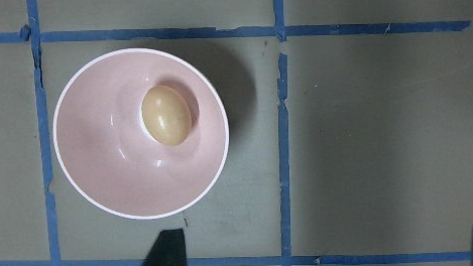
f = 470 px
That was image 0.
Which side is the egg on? left
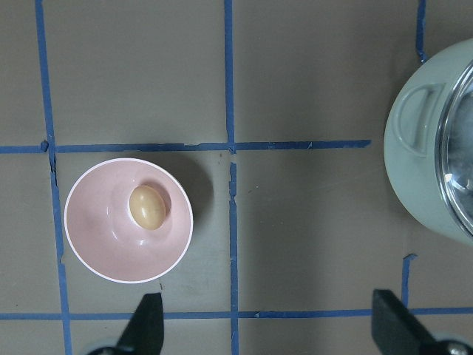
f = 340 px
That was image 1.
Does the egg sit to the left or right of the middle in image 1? left
